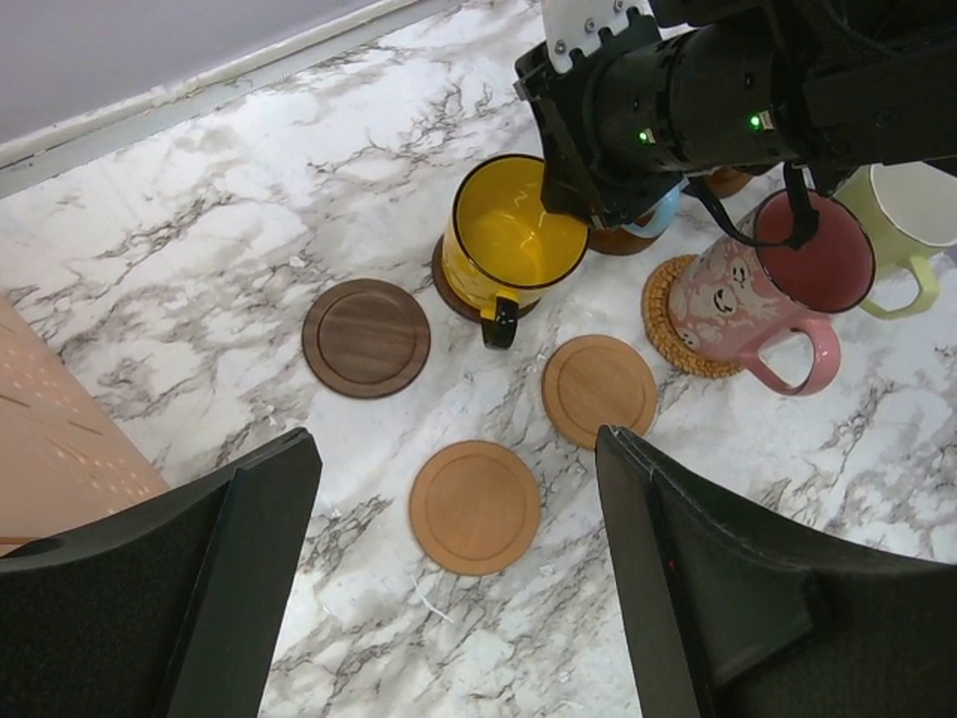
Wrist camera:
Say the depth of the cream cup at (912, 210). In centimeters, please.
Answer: Roughly 39.2 centimeters from the viewpoint.
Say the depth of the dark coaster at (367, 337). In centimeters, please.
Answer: Roughly 41.7 centimeters from the viewpoint.
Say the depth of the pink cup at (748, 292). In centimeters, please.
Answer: Roughly 37.1 centimeters from the viewpoint.
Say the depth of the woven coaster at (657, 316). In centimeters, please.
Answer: Roughly 46.8 centimeters from the viewpoint.
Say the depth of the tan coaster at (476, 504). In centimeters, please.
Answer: Roughly 39.9 centimeters from the viewpoint.
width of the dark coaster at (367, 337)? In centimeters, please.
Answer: I'd estimate 8.9 centimeters.
